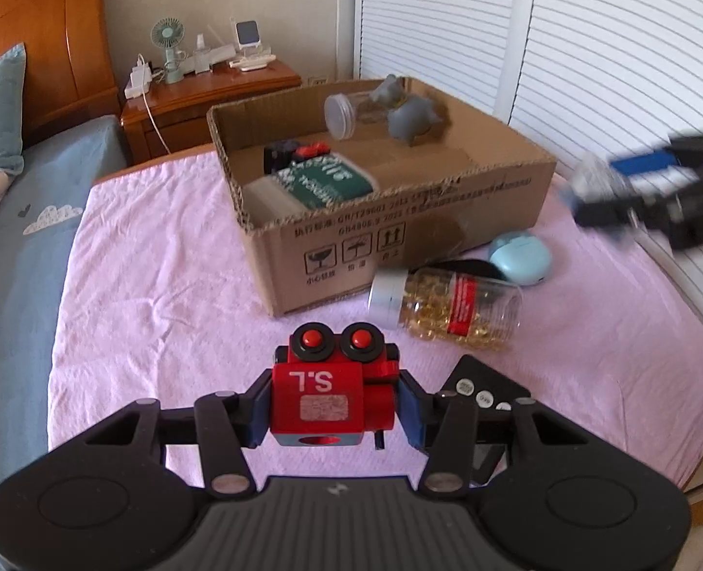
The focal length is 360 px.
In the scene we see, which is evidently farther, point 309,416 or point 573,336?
point 573,336

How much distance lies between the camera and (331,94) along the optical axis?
0.374 m

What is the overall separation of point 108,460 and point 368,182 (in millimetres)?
231

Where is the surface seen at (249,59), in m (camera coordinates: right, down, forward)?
(-0.285, -0.653, 0.862)

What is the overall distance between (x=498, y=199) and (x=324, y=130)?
24.3 cm

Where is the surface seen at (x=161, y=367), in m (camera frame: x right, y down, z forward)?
(-0.122, 0.053, 0.206)

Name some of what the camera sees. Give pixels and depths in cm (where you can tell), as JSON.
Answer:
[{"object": "small black-and-red toy", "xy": [291, 152], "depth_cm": 29.7}, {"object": "light blue case", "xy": [519, 256], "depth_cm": 24.8}, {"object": "clear jar", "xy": [341, 116]}, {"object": "pink cloth", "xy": [146, 280], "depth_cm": 25.4}, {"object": "cardboard box", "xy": [390, 218], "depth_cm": 21.2}, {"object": "wooden nightstand", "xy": [210, 96], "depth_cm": 74.3}]

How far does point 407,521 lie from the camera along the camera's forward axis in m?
0.049

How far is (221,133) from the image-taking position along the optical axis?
0.350m

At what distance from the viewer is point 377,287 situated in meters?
0.206

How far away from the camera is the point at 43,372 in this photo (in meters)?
0.271

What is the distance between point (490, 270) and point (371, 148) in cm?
19.6

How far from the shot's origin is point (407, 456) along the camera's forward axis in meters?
0.177

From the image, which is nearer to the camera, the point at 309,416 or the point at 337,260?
the point at 309,416

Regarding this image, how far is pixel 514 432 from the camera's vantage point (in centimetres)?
8.0

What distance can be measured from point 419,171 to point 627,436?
286 millimetres

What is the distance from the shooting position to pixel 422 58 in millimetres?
847

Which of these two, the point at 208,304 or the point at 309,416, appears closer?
the point at 309,416
